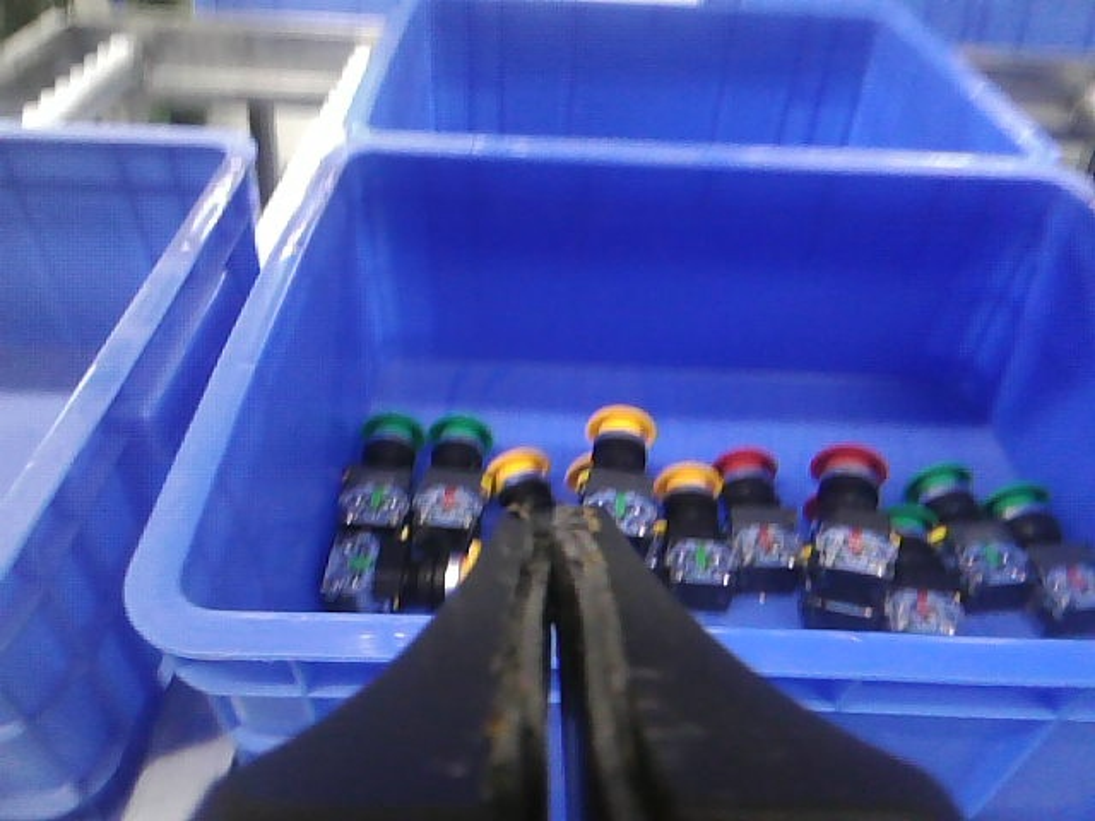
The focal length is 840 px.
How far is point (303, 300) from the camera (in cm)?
38.2
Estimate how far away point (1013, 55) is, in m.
1.110
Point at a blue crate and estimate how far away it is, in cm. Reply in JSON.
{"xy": [127, 231], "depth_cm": 50.5}
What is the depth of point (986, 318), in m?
0.536
